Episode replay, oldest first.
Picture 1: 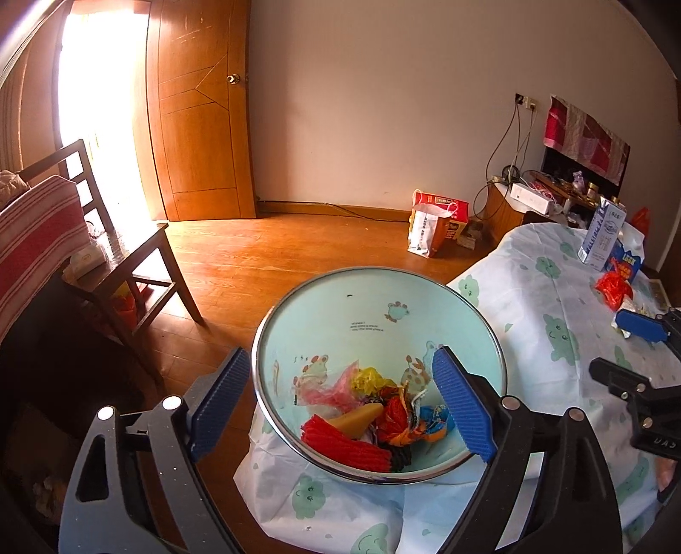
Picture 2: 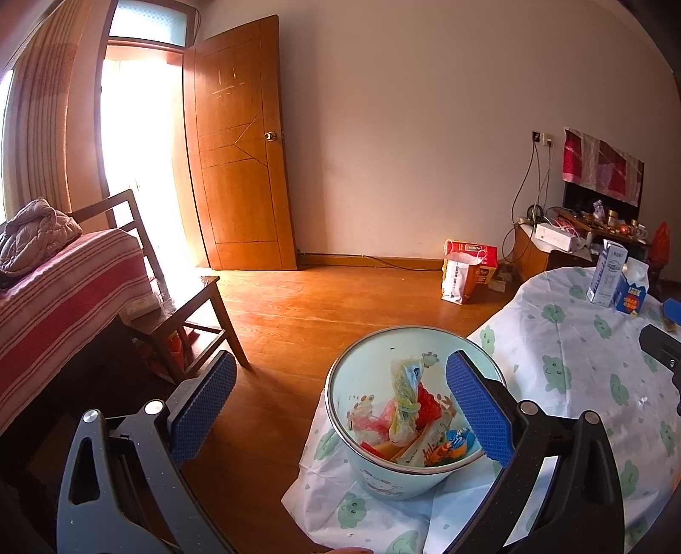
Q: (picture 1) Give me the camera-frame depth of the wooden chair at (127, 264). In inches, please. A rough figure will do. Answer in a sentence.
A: It's 23 inches away.
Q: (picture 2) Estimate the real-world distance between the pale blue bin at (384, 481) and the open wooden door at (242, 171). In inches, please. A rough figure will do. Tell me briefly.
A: Somewhere around 73 inches.
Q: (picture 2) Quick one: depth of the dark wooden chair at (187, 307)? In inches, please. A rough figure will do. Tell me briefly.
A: Maybe 31 inches.
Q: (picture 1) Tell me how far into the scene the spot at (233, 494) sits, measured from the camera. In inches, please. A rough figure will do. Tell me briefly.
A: Roughly 20 inches.
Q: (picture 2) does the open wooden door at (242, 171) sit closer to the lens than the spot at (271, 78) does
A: No.
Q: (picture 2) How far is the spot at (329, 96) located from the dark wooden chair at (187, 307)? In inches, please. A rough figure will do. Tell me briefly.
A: 58 inches
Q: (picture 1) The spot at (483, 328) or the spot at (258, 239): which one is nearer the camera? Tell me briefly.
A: Closer: the spot at (483, 328)
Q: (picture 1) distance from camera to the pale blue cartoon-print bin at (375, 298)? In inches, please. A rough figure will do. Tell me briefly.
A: 12 inches, roughly.
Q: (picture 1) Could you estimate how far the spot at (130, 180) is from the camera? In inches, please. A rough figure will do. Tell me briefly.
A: 63 inches or so.
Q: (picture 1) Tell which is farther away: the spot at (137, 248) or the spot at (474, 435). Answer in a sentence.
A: The spot at (137, 248) is deeper.
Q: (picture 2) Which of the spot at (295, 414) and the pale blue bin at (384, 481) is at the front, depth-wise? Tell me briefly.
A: the pale blue bin at (384, 481)
